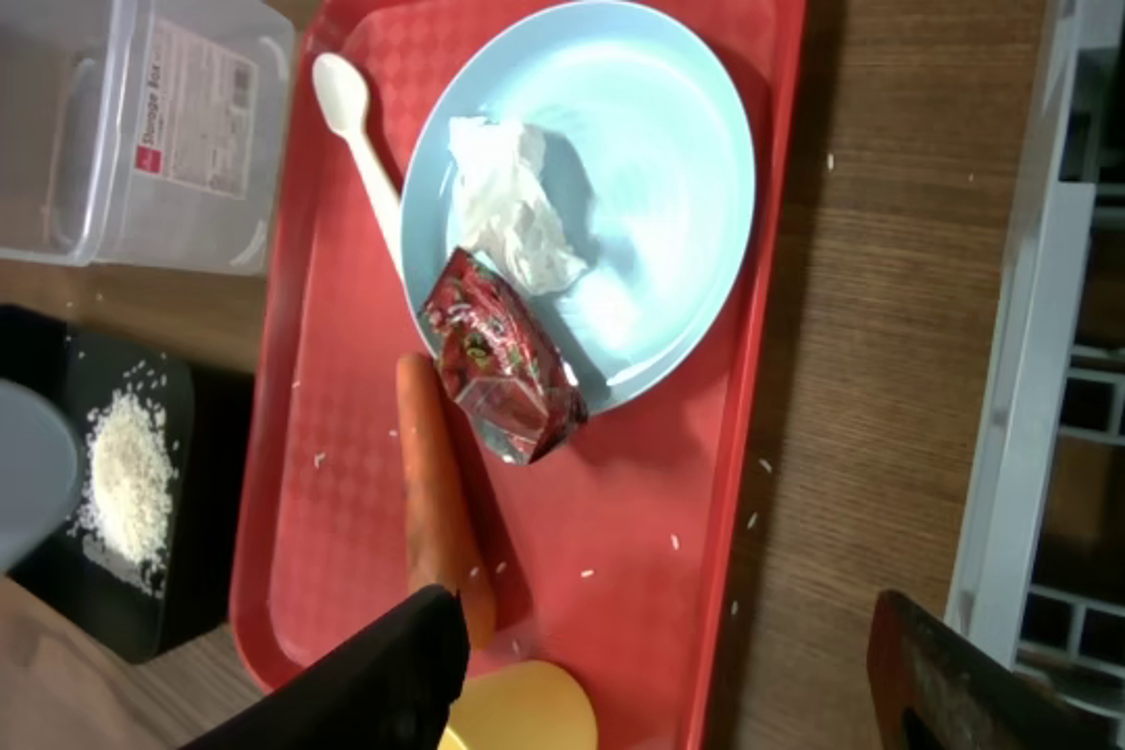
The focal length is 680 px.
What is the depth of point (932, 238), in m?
0.249
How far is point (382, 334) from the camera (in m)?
0.368
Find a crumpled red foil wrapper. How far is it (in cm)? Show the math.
Pixel: (496, 363)
Endpoints: (447, 390), (537, 326)
Apparent size = sqrt((537 - 447)**2 + (390 - 326)**2) = 110 px
Physical size ~ 5.0 cm
Distance = focal length * physical size / apparent size = 680 * 5.0 / 110 = 30.9 cm
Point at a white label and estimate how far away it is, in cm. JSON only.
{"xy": [211, 101], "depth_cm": 36.6}
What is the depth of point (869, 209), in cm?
26.0
